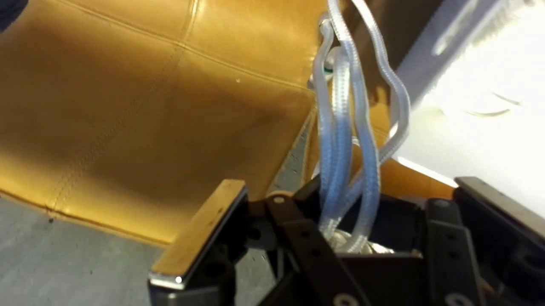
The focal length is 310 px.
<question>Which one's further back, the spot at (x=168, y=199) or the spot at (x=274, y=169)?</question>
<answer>I'd go with the spot at (x=274, y=169).</answer>
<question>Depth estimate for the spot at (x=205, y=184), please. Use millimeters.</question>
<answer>310 millimeters from the camera.</answer>
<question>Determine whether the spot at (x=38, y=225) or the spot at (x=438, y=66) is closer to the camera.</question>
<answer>The spot at (x=438, y=66) is the nearer one.</answer>
